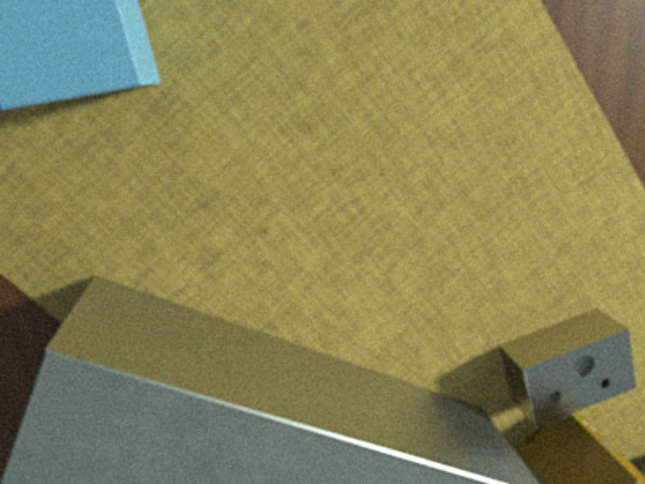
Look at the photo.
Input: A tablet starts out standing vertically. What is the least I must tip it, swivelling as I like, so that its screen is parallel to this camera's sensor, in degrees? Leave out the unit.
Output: 73
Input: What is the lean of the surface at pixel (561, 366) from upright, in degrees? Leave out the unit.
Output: 89
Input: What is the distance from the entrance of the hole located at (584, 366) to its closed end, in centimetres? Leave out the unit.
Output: 0.4
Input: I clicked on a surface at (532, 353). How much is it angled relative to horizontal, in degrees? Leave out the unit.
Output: 90
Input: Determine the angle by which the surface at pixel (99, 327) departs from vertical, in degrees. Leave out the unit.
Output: 0
